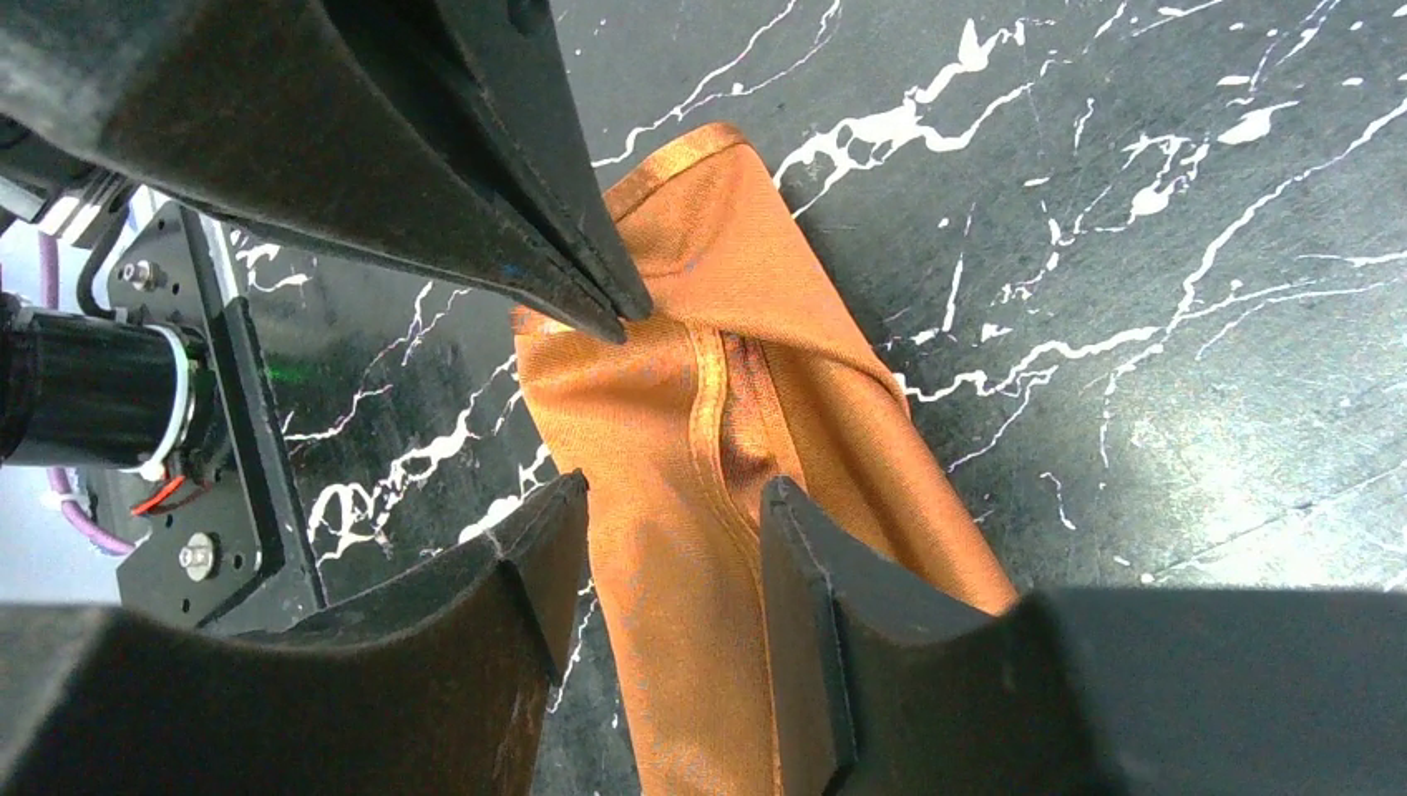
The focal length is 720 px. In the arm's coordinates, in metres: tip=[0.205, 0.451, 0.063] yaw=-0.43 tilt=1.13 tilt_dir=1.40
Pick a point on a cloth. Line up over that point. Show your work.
Cloth: at (745, 393)
Spot straight below the gripper: (723, 496)
Gap right in the image ≈ 0.004 m
Gap up in the image ≈ 0.026 m
Image right, in the arm's axes = (cos(yaw), sin(yaw)) = (cos(-0.43), sin(-0.43)) = (0.909, -0.417)
Image up, in the arm's axes = (-sin(yaw), cos(yaw)) = (0.417, 0.909)
Move = gap right · image right + gap up · image up = 0.004 · (0.909, -0.417) + 0.026 · (0.417, 0.909) = (0.014, 0.022) m
Goal = tip + move = (0.205, 0.451) + (0.014, 0.022) = (0.219, 0.473) m
Distance to move = √(0.014² + 0.022²) = 0.026 m
Lined up to begin with (within 0.02 m)? 0.026 ≥ 0.02, so no
